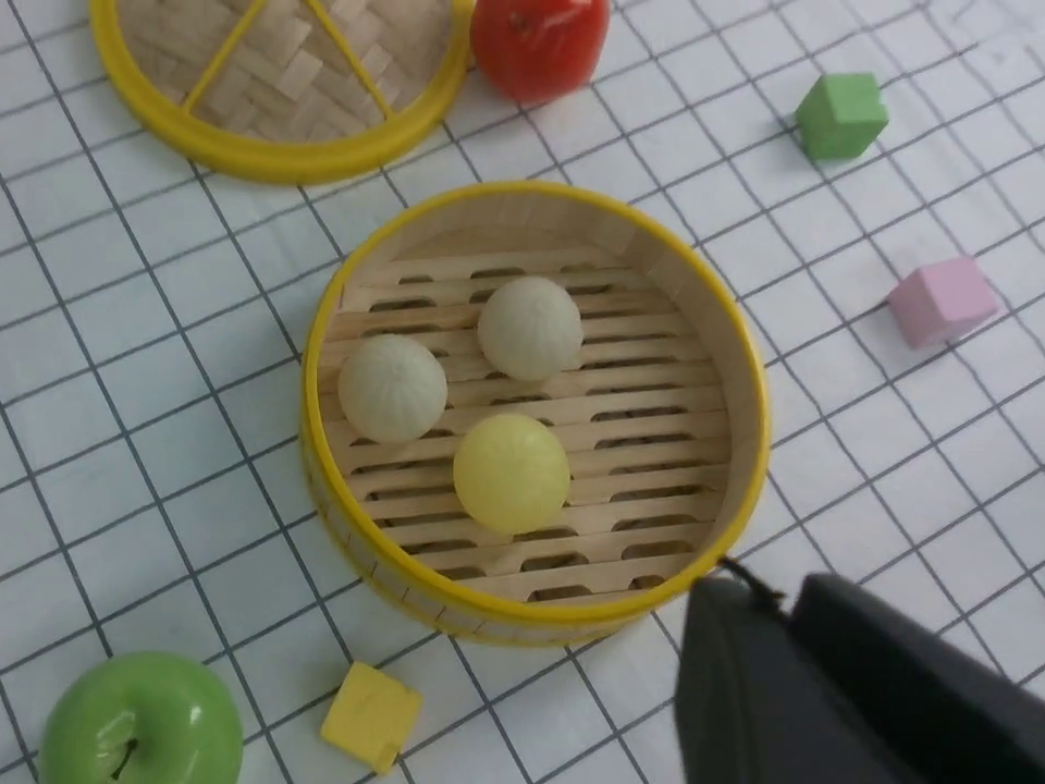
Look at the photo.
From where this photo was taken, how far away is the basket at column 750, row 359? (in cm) The basket at column 750, row 359 sits 47.2 cm from the camera.
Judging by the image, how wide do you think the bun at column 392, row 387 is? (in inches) The physical width of the bun at column 392, row 387 comes out to 2.0 in.
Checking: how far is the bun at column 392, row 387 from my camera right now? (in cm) The camera is separated from the bun at column 392, row 387 by 44.7 cm.
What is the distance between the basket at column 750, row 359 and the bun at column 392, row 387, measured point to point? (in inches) Between the basket at column 750, row 359 and the bun at column 392, row 387, the distance is 6.9 in.
